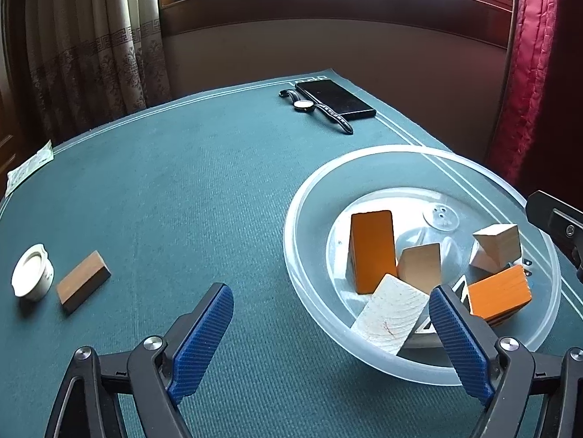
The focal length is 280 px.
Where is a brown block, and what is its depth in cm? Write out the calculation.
Location: (372, 253)
Opposite edges: (349, 254), (394, 250)
Size in pixels = √((394 - 349)² + (254 - 250)²) = 45 px
True size ≈ 3.2 cm
Depth = focal length × true size / size in pixels = 280 × 3.2 / 45 = 19.9 cm
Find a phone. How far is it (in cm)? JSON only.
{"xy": [325, 91], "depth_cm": 43.7}
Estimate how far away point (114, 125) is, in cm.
38.8
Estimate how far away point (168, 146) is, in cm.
32.6
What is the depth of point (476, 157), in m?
0.743
